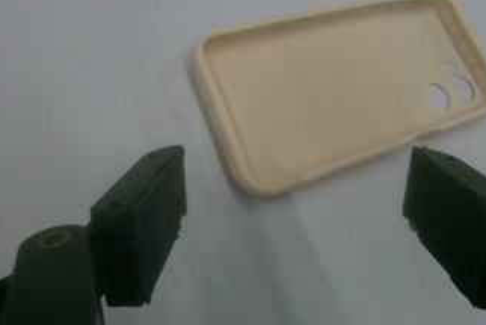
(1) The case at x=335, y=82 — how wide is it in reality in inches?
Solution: 3.3 in
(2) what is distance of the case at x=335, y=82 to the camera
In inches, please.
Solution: 6.9 in
